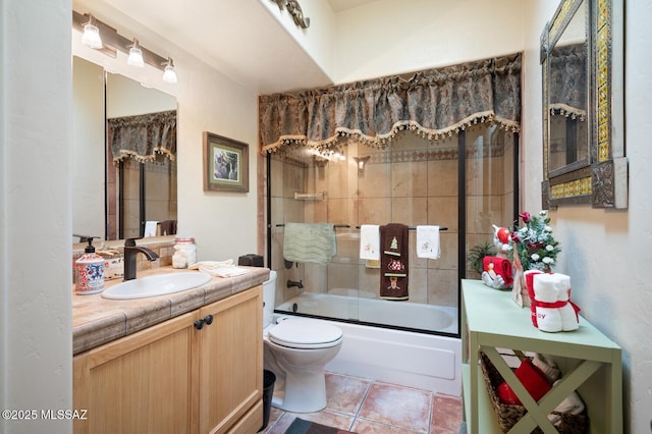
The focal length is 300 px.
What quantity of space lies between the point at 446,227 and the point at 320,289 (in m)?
1.24

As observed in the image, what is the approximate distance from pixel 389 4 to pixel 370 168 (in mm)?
1222

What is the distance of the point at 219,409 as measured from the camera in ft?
4.32

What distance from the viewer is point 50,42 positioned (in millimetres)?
605

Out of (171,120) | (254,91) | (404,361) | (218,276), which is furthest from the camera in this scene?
(254,91)

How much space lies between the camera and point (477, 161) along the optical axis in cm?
221

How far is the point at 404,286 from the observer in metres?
2.22

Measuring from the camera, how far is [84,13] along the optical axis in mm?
1342

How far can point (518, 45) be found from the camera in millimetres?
1853

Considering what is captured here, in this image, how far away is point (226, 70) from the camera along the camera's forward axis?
83.5 inches

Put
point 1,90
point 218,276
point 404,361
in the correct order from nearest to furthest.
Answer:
1. point 1,90
2. point 218,276
3. point 404,361

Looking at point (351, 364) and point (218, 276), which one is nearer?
point (218, 276)

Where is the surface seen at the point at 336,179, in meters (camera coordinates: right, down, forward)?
(0.10, -0.33, 2.69)

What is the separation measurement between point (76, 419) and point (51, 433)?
0.26m

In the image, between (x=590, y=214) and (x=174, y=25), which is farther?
(x=174, y=25)

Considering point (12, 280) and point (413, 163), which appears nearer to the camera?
point (12, 280)

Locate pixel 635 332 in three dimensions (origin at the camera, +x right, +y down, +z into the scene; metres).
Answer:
(0.75, 0.28, 0.72)

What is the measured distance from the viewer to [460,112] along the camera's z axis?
1.99 m

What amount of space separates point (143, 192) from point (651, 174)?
77.8 inches

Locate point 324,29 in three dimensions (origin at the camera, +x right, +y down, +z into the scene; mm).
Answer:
(-11, -1340, 2131)

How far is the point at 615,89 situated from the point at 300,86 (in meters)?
1.97

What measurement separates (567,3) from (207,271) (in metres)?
1.91

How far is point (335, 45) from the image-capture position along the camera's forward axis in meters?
2.32
